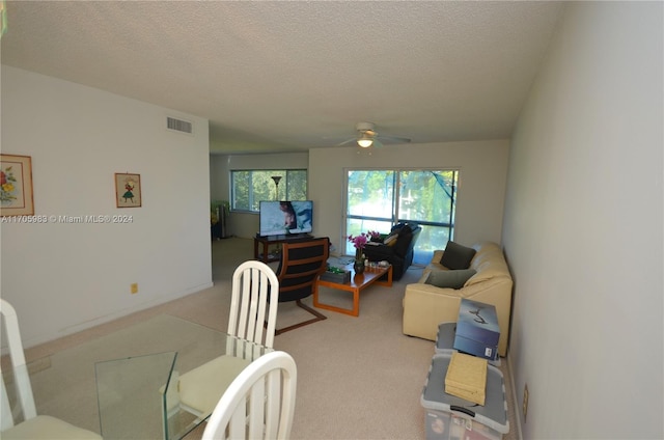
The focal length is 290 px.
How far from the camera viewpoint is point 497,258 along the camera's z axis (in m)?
3.19

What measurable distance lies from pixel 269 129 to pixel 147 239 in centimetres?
225

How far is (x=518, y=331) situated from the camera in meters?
2.22

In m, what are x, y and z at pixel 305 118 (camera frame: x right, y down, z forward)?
(-0.34, -1.30, 3.74)

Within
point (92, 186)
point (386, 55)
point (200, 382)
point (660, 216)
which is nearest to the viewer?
point (660, 216)

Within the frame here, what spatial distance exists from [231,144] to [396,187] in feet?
11.6

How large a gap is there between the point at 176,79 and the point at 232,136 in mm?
2653

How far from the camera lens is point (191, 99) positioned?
3.05 metres

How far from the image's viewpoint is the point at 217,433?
68 cm

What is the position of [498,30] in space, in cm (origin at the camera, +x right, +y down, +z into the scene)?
(95, -108, 167)

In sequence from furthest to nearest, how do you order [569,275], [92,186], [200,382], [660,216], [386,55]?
1. [92,186]
2. [386,55]
3. [200,382]
4. [569,275]
5. [660,216]

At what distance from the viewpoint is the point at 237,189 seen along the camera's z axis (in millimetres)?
8336

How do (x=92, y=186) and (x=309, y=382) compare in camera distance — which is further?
(x=92, y=186)

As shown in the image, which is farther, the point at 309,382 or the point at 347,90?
the point at 347,90

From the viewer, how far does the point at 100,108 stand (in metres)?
2.92

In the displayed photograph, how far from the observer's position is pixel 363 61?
2.08m

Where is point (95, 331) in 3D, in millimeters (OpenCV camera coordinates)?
(-2337, 1105, 2893)

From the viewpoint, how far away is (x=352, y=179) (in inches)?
249

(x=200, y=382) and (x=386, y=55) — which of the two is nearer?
(x=200, y=382)

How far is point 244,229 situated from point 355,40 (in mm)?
7105

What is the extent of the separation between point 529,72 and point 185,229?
13.1 feet

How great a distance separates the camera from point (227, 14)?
1.56m

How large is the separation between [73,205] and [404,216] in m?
4.98
